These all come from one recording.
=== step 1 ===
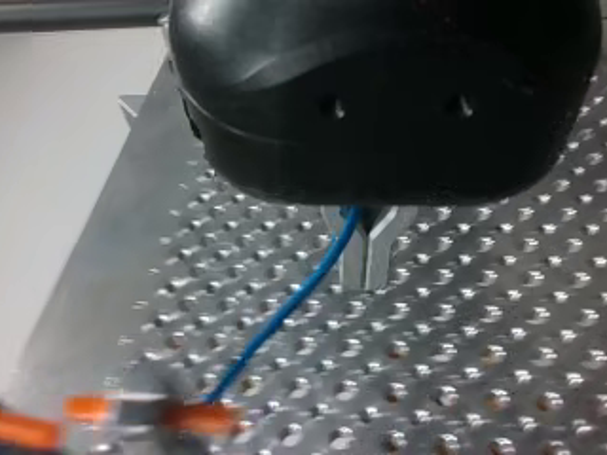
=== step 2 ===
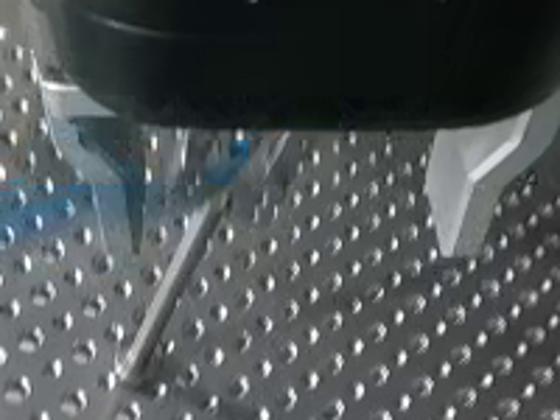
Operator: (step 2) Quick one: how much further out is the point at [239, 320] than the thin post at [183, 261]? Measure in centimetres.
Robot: About 8.3 centimeters.
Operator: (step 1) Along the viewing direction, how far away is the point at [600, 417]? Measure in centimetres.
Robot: About 21.9 centimeters.
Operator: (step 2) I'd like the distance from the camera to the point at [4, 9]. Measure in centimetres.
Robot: About 40.1 centimeters.
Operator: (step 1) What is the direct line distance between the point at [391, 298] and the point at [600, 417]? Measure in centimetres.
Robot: About 9.6 centimeters.
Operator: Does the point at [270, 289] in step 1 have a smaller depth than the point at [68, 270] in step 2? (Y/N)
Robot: Y.
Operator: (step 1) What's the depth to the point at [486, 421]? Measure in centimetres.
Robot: About 22.4 centimeters.
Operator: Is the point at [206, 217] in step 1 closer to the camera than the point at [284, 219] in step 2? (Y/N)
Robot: Y.
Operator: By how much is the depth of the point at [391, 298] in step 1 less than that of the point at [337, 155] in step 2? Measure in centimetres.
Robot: 15.8 centimeters.
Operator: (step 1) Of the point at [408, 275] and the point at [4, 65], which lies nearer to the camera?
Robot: The point at [408, 275].
